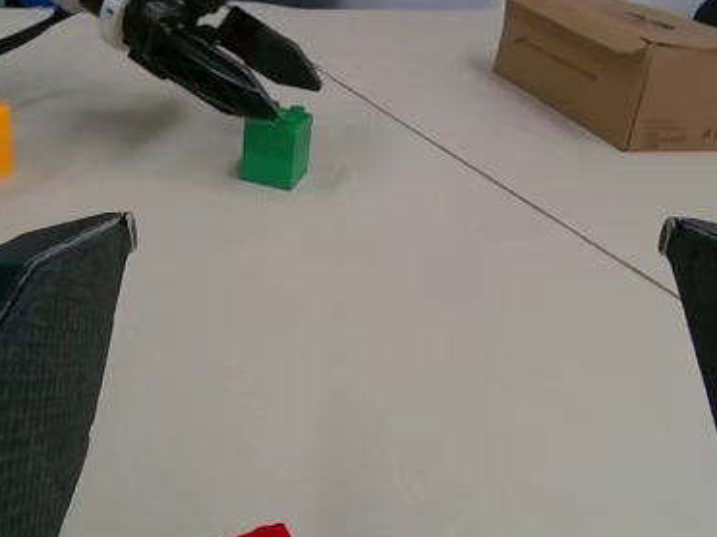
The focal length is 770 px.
**distance camera pixel [584, 284]
A rough figure will do. Write numbers in words.**
Three hundred sixty-six millimetres.

**Could you estimate how far pixel [667, 78] is from the camera? A rough figure will do. Write numbers in words.**
Five hundred thirty-six millimetres.

**Quick one: pixel [113, 28] nearer the lens than pixel [45, 396]? (yes/no)**
No.

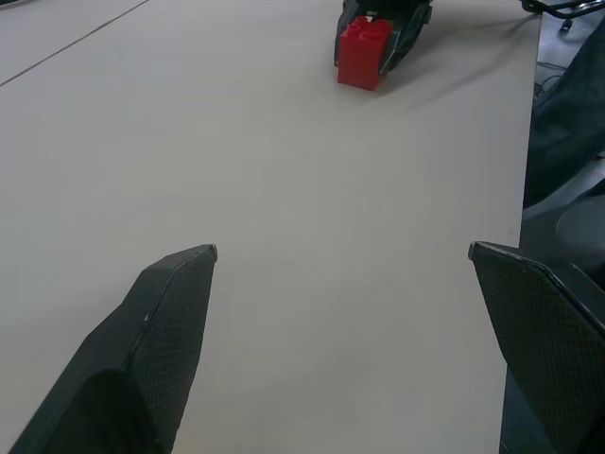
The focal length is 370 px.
**distance camera pixel [512, 268]
A rough figure will do. Write numbers in words.**
Eighty-three millimetres.

**Could you estimate how far pixel [516, 90] is from the camera? A rough figure will do. Write numbers in words.**
Two hundred sixty-seven millimetres.

**Quick one: pixel [492, 424] nearer the lens than pixel [545, 374]? (yes/no)**
No.

